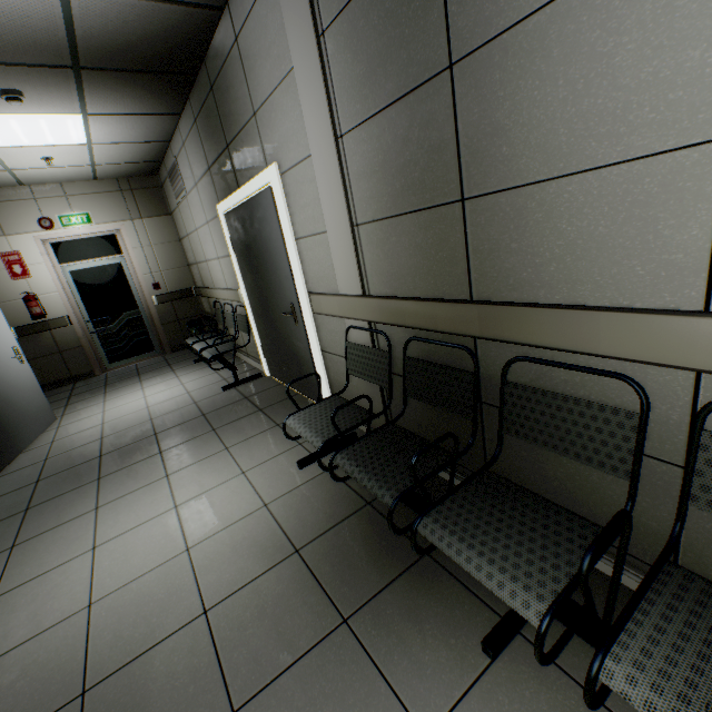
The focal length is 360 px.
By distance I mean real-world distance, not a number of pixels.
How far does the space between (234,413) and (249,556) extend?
2.09 m

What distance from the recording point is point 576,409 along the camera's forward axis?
4.42 ft

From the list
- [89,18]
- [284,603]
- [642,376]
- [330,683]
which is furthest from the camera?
[89,18]

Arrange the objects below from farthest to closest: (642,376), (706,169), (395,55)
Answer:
1. (395,55)
2. (642,376)
3. (706,169)

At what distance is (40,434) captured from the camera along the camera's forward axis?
4273 mm

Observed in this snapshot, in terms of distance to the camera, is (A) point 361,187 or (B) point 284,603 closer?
(B) point 284,603

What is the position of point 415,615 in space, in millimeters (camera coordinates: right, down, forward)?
(255, 1114, 1527)

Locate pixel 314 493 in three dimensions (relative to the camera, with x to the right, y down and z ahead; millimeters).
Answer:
(-281, 925, 2396)

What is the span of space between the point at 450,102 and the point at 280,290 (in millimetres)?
2349

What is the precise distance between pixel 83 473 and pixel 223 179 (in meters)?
3.23

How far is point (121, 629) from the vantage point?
1.73 m

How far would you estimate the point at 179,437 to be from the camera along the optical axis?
141 inches

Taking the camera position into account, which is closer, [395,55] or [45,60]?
[395,55]

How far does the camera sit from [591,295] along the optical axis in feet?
4.08

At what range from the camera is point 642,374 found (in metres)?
1.19

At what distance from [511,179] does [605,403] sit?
0.91 m

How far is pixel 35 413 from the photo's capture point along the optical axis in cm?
429

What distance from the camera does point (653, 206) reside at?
1.03 meters

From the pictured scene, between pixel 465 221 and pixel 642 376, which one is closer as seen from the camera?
pixel 642 376

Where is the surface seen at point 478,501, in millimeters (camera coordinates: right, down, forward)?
(500, 591, 1448)

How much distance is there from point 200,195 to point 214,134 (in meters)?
1.30

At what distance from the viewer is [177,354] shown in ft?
23.4

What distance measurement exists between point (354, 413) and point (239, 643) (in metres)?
1.29
